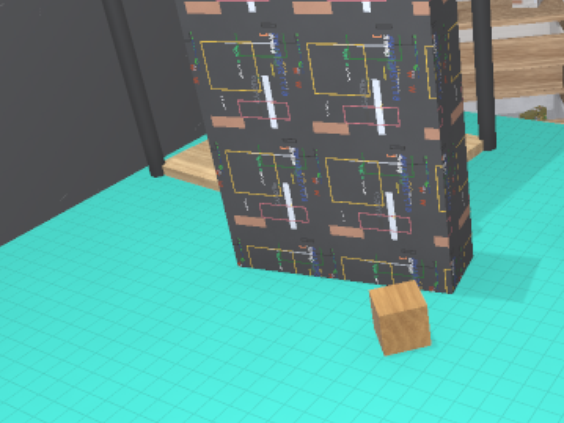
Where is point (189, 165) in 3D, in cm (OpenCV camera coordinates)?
(-9.8, -4.9, 90.7)

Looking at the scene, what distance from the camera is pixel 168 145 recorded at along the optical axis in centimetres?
122.9

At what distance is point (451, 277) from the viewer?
0.616 metres

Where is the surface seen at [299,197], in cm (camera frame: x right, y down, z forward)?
(1.4, -1.1, 65.0)

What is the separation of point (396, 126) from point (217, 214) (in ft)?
0.946

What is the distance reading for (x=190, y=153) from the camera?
938 mm

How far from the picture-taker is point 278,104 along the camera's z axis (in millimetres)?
616

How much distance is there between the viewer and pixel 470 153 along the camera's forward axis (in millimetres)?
829

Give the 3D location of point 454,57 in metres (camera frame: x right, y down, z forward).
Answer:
(0.124, -0.112, 0.575)

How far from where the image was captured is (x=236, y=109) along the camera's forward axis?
0.637 m

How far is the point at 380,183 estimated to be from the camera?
60.5cm

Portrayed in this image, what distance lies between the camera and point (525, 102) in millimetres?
2329

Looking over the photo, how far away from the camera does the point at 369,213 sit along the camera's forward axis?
62.4cm
